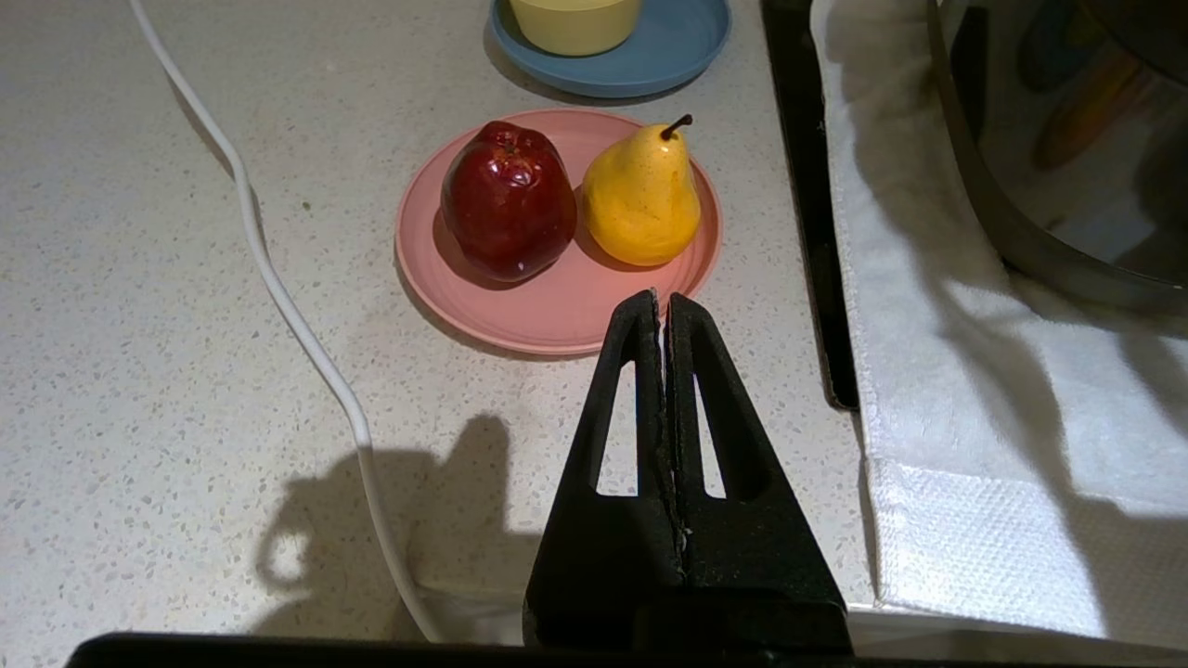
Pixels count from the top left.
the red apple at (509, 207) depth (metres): 0.31
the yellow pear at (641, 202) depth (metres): 0.33
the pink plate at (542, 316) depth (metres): 0.36
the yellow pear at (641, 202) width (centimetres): 6
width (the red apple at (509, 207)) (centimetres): 7
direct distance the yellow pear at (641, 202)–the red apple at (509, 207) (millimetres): 73
